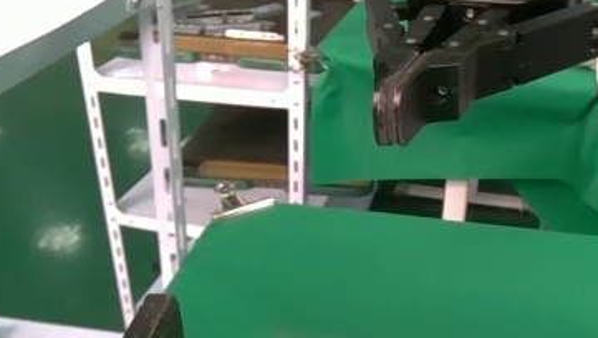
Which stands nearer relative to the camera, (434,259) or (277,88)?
(434,259)

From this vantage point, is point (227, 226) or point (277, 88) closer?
point (227, 226)

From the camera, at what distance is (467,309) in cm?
68.6

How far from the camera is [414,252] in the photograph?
0.777 meters

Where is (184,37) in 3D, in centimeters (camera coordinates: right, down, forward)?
(-26.1, -30.1, 177.1)

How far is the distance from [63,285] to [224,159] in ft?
2.533

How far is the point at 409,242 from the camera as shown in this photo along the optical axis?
0.795 meters

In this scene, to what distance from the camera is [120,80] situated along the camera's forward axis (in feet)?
5.700

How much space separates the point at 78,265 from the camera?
7.756 ft

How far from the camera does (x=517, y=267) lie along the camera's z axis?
75.0cm

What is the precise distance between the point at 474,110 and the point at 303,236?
2.479 feet

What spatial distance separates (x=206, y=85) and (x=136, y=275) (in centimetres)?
79.2

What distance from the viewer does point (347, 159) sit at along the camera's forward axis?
1.563 metres

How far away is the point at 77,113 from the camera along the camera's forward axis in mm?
3465

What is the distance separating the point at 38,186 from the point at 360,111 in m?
1.748

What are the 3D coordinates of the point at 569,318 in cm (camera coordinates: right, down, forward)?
(26.4, 14.5, 67.3)

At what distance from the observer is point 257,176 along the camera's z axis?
1.856 m

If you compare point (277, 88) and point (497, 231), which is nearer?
point (497, 231)

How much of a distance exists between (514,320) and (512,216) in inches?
67.94

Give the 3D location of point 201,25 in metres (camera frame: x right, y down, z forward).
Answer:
(-0.228, -0.337, 1.815)

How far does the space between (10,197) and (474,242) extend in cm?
232.6
